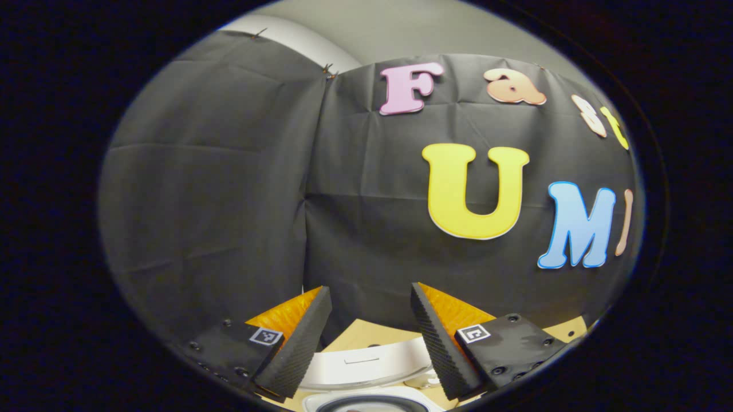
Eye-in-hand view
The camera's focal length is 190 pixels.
What's the 3D distance the point at <452, 315> to the point at <300, 155>?
83 cm

Could you work out the distance between the point at <456, 109> and the point at <248, 107>?
79 cm

From where this photo was taken, how far away is the point at <248, 107>?
50 cm

Give me the range from the camera to the point at <381, 96>.
67 cm

